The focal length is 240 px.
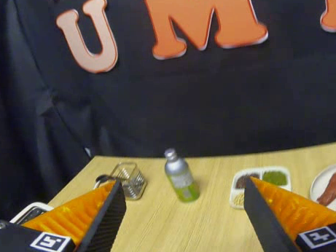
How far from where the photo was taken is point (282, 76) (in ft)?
2.066

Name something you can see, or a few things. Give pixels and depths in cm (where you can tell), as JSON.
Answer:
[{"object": "white tray", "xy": [266, 173], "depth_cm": 63.2}, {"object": "small bottle", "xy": [182, 175], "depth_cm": 58.4}, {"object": "worktop", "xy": [176, 230], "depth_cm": 56.0}, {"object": "wire basket", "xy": [130, 179]}]

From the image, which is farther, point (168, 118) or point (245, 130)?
point (168, 118)

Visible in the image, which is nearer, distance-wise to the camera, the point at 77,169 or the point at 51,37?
the point at 51,37

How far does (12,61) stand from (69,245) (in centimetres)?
124.0

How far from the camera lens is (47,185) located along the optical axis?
3.789 feet

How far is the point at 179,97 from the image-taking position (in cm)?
82.9

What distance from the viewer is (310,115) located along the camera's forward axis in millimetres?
659

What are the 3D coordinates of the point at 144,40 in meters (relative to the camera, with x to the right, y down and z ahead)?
(-0.085, -0.327, 0.755)

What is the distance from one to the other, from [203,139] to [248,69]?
0.355m

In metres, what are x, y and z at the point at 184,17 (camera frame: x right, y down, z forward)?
(0.046, -0.373, 0.648)

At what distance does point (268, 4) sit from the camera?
1.723 ft

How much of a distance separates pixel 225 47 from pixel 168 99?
1.004 ft

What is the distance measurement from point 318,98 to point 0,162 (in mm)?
1295

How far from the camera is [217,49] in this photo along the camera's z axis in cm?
66.7

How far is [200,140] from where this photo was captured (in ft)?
2.963

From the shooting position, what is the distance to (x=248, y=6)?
55.1cm
